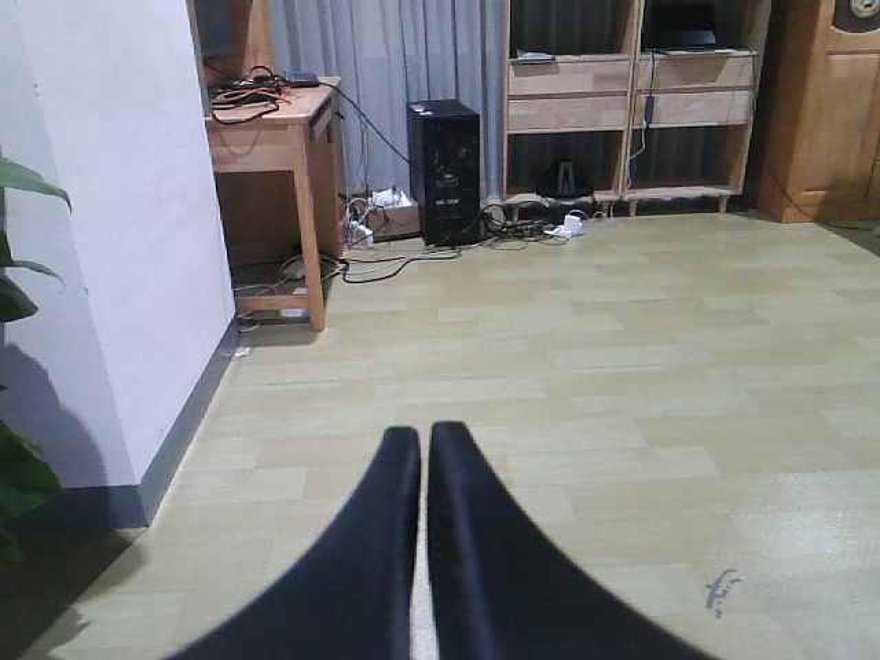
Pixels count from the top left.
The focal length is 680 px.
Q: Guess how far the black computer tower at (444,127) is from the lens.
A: About 2.86 m
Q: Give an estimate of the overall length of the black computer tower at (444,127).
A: About 0.66 m
